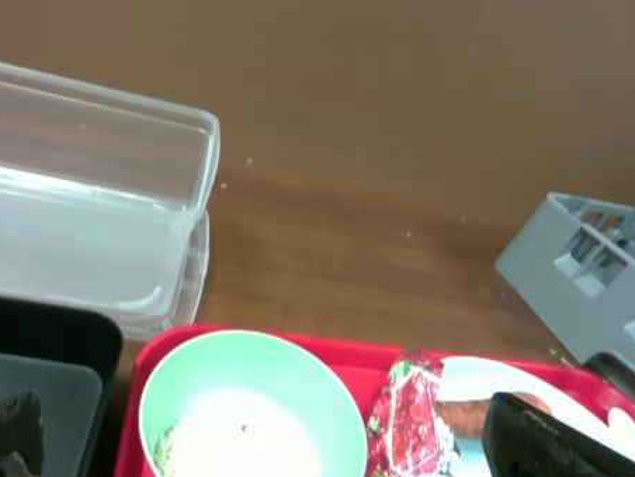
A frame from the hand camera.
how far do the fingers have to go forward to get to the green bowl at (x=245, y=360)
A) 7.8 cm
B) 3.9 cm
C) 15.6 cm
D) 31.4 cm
C
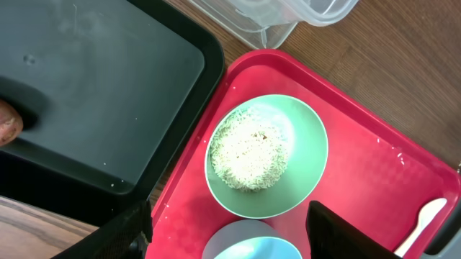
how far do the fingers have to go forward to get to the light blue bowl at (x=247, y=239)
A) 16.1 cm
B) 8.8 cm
B
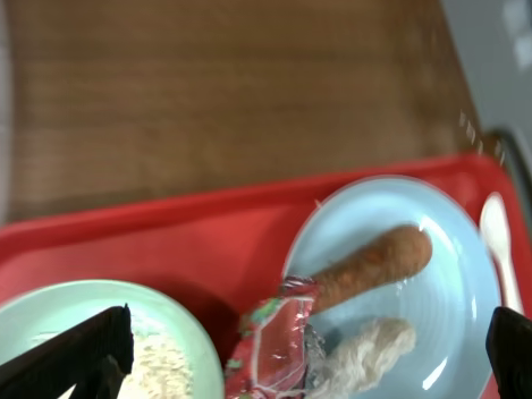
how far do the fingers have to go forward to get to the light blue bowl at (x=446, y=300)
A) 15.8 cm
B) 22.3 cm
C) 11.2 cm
A
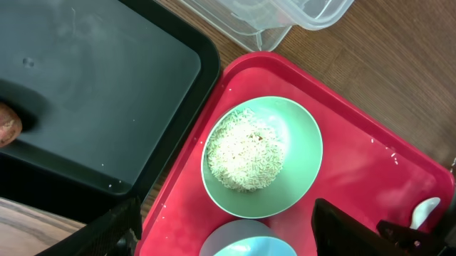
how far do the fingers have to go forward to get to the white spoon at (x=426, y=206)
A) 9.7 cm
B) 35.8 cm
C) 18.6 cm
C
